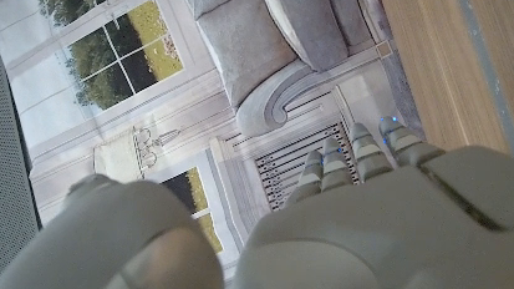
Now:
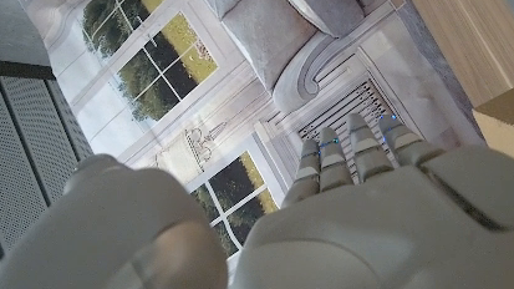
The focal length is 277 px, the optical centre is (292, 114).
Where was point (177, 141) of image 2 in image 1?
[121, 137]
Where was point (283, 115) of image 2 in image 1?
[243, 138]
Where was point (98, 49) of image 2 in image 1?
[52, 14]
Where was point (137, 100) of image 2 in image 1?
[85, 81]
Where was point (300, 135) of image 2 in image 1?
[257, 164]
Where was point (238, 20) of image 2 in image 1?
[215, 25]
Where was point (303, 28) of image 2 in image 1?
[282, 51]
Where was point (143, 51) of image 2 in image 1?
[103, 30]
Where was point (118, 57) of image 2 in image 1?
[73, 30]
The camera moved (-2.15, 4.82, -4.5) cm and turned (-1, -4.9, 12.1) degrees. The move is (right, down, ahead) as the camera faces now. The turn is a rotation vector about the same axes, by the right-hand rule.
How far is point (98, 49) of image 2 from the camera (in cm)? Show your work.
Same point in image 1: (52, 14)
Lens distortion: small, but non-square pixels can throw off triangulation
Depth ~ 71.4 cm
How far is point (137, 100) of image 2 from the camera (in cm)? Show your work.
Same point in image 1: (85, 81)
Lens distortion: small
Corrected for the turn = (85, 81) rotated by (1, 4.9, -12.1) degrees = (117, 117)
Disparity in x = 117 - 137 = -20 px
Pixels from centre = 117 - 292 = -175 px
Depth = (focal length * move right - pixels from centre * move ahead) / disparity = (277 * (-2.15) - (-175) * (-4.5)) / (-20) = (-595.55 - 787.5) / (-20) = -1383.05 / (-20) = 69.2 cm
